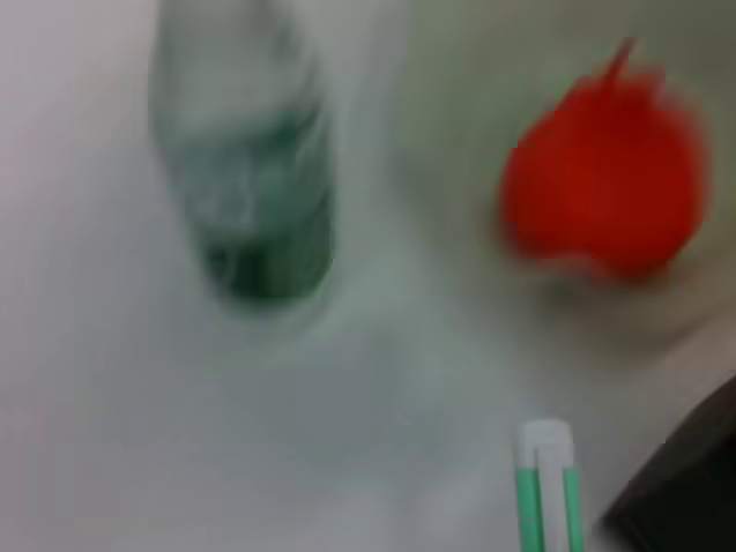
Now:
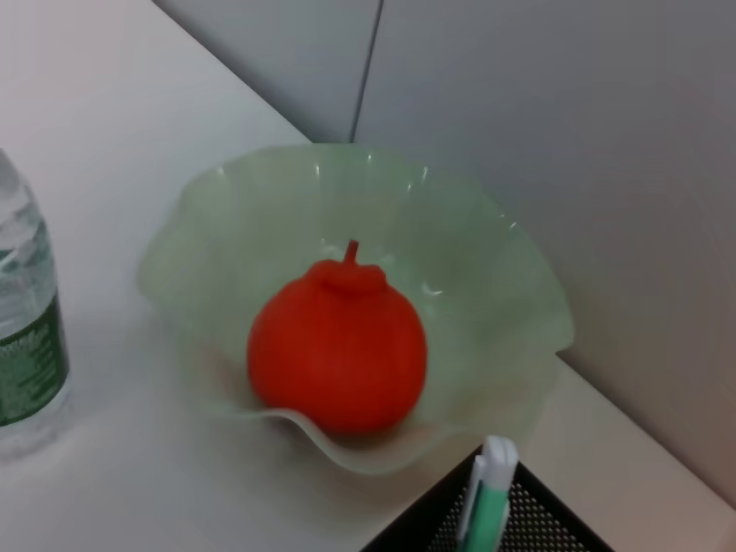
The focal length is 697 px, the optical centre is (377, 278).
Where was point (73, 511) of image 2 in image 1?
[364, 374]
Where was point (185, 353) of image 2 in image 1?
[427, 201]
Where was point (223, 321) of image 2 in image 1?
[462, 162]
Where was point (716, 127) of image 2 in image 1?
out of view
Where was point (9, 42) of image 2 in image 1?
out of view
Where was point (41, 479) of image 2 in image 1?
[326, 346]
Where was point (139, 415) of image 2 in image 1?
[399, 272]
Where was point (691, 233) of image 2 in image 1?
out of view
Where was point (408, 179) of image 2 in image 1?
out of view
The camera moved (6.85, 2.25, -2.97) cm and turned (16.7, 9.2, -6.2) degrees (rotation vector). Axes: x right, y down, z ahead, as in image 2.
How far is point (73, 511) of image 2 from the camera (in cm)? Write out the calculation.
Same point in image 1: (364, 374)
Lens distortion: small
Without the rotation = (364, 374) rotated by (-16.7, -9.2, 6.2) degrees = (220, 591)
Shift in x = 220 − 73 = 147 px
Pixels from centre = 220 − 377 = -157 px
Depth = (focal length × move right − pixels from centre × move ahead) / shift = (697 × 6.85 − (-157) × (-2.97)) / 147 = (4774.45 − 466.29) / 147 = 4308.16 / 147 = 29.3 cm
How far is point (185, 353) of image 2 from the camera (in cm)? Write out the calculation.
Same point in image 1: (427, 201)
Lens distortion: small
Without the rotation = (427, 201) rotated by (-16.7, -9.2, 6.2) degrees = (311, 406)
Shift in x = 311 − 185 = 126 px
Pixels from centre = 311 − 377 = -66 px
Depth = (focal length × move right − pixels from centre × move ahead) / shift = (697 × 6.85 − (-66) × (-2.97)) / 126 = (4774.45 − 196.02) / 126 = 4578.43 / 126 = 36.3 cm
